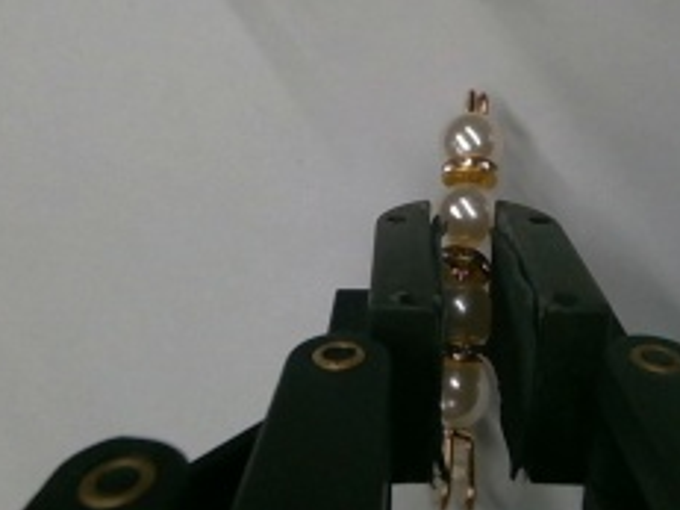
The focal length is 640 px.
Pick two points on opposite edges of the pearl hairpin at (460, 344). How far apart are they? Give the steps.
True size ≈ 7.5 cm
Opposite edges: (455, 493), (470, 95)
Size in the image = sqrt((470 - 455)^2 + (493 - 95)^2) = 398 px
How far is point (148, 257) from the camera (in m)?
0.139
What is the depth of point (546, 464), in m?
0.074
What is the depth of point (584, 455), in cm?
7.4
